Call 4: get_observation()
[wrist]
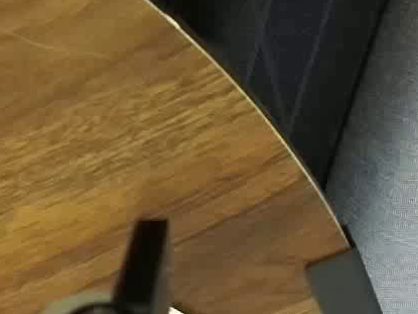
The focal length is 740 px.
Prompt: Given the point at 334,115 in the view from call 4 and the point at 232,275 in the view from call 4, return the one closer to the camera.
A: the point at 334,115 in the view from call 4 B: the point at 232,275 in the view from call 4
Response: B

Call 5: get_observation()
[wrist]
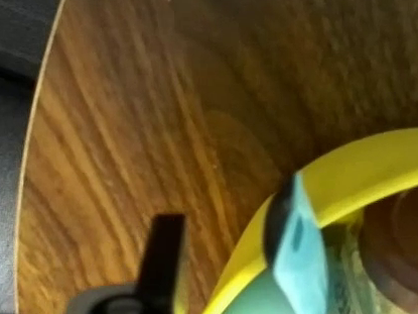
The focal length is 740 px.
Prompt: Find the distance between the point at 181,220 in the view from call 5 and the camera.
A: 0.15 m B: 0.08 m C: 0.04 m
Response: A

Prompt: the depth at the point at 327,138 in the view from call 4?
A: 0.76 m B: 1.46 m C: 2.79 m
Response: B

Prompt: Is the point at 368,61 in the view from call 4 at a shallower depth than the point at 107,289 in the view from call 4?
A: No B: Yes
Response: A

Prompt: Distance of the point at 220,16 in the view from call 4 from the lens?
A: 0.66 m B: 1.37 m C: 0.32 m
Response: B

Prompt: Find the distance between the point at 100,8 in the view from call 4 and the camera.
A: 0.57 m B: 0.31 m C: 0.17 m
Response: B

